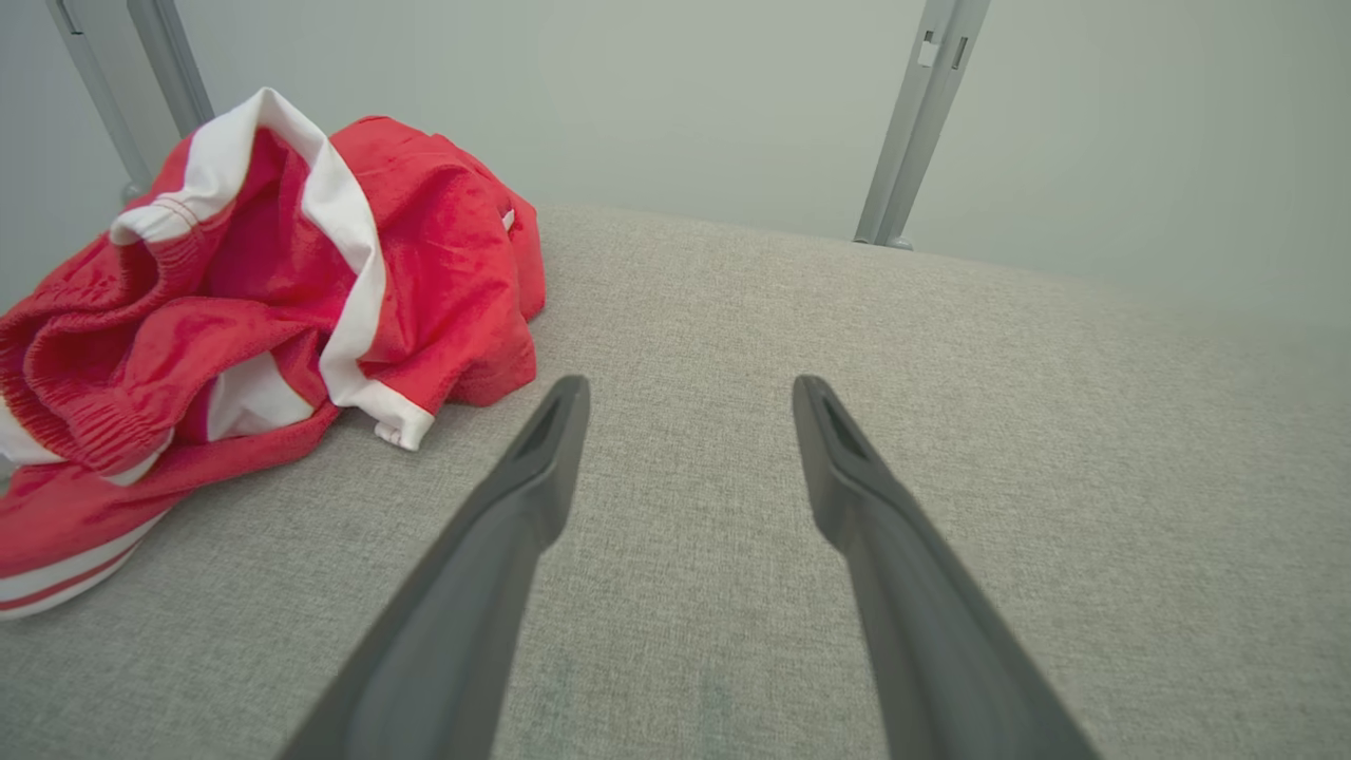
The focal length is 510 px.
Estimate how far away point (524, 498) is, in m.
0.076
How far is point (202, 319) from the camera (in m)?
0.175
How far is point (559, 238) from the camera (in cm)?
38.1
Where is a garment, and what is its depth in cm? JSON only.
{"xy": [265, 285], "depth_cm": 20.6}
